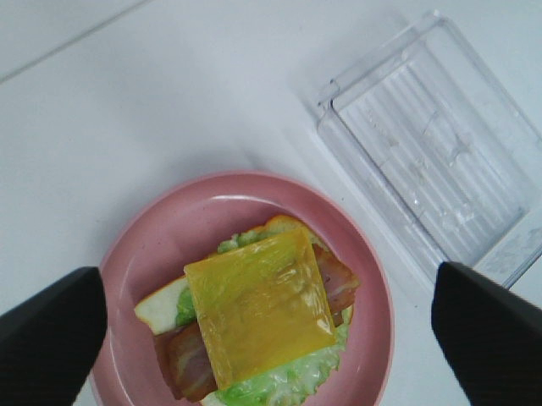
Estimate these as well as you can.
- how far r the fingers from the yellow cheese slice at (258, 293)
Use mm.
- 174 mm
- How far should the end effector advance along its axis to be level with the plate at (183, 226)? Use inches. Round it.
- 7 in
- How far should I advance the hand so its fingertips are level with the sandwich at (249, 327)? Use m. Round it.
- 0.13 m
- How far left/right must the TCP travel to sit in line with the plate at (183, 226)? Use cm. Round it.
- 6 cm left
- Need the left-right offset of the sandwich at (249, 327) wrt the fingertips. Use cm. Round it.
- 1 cm left
